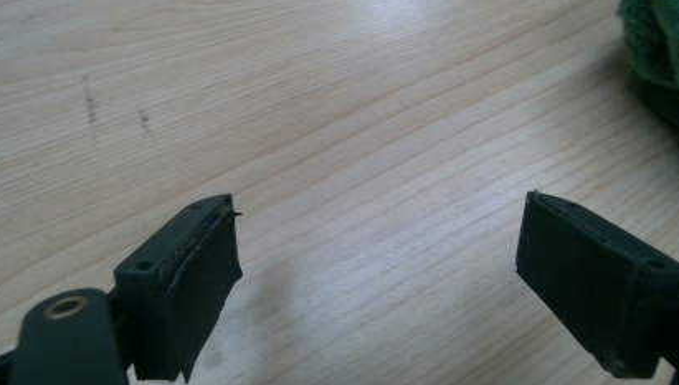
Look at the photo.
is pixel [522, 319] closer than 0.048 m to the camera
no
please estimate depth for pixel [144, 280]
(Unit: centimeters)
6.1 cm
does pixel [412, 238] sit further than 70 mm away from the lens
yes
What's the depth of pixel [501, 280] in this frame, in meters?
0.119 m
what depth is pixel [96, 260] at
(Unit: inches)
5.0 in
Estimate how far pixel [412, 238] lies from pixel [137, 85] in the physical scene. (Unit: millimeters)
139 mm
